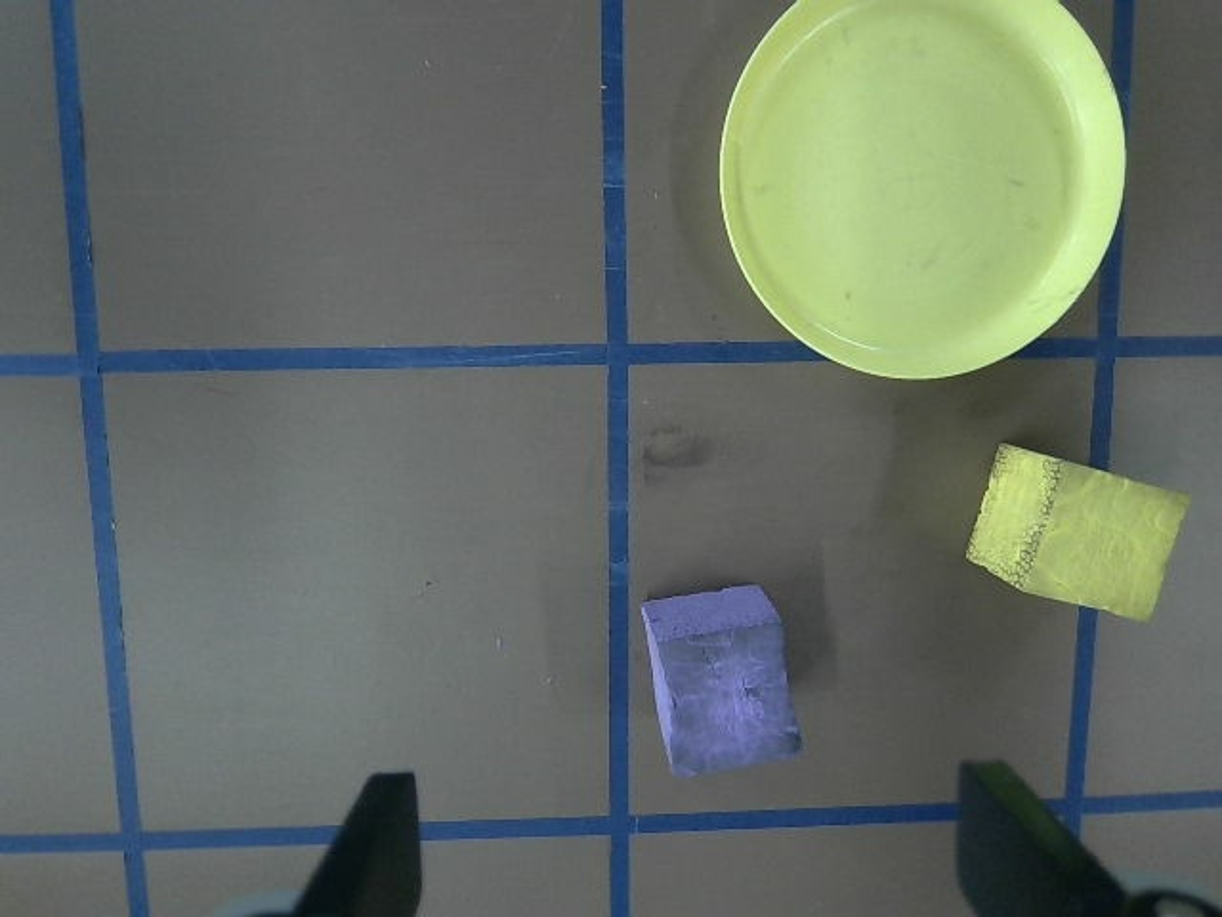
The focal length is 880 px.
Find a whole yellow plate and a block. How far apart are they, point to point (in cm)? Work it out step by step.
Whole yellow plate: at (923, 151), depth ≈ 40.4 cm
Block: at (722, 702), depth ≈ 37.9 cm
Offset in the image plane ≈ 26.3 cm
Depth offset = 40.4 - 37.9 = 2.5 cm
Total distance = √(offset in the image plane² + depth offset²) = √(26.3² + 2.5²) = 26.4 cm
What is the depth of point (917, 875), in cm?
46.0
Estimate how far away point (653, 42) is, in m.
0.394
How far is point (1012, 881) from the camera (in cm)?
12.5
